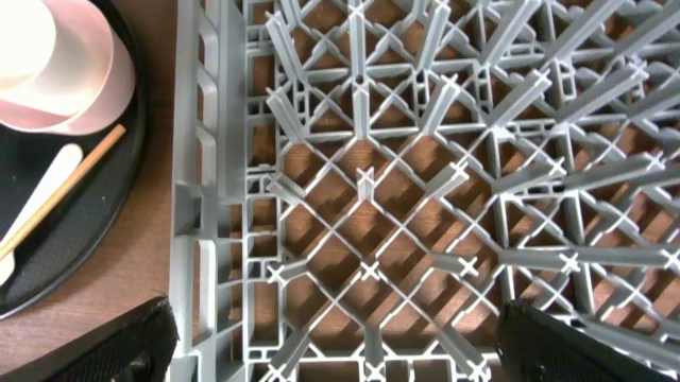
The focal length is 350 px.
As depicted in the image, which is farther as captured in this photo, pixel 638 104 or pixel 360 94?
pixel 638 104

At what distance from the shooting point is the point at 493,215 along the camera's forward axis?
0.27 metres

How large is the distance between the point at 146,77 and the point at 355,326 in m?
0.28

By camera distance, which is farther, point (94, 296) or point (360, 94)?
point (94, 296)

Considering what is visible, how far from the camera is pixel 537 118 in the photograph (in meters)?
0.28

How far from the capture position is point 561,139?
26.8 cm

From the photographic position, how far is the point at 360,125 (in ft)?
0.85

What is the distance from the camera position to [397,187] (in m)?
0.29

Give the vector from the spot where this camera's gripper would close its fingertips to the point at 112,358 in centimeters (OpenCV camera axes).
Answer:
(-4.5, -0.1, -2.6)

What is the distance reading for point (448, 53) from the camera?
0.29 m

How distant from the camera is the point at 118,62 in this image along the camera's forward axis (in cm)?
28.1

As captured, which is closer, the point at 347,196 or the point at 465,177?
the point at 465,177

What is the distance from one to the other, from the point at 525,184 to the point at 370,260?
0.405ft

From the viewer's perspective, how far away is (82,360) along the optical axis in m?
0.06

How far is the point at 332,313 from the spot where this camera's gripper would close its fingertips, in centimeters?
19.0

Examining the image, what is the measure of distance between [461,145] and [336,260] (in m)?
0.14

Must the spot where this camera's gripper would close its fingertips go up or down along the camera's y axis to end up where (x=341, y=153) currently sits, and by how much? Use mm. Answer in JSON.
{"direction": "up", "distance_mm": 64}

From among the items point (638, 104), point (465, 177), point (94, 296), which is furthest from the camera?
point (94, 296)

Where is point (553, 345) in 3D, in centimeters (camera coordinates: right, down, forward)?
(4.6, 3.3, 7.2)

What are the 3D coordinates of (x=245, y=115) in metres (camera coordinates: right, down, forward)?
(-0.076, -0.063, 0.289)

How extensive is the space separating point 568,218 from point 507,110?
0.10 meters

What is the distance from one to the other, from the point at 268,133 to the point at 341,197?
0.277ft

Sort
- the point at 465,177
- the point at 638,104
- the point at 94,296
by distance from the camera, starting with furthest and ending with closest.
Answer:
the point at 94,296 > the point at 638,104 > the point at 465,177

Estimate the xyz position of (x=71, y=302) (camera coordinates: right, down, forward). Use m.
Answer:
(-0.231, 0.098, 0.298)

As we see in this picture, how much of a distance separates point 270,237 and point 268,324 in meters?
0.07

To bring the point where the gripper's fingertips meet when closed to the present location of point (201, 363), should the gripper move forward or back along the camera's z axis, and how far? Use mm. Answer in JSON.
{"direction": "forward", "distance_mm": 106}

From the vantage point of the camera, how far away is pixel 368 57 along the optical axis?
0.29m
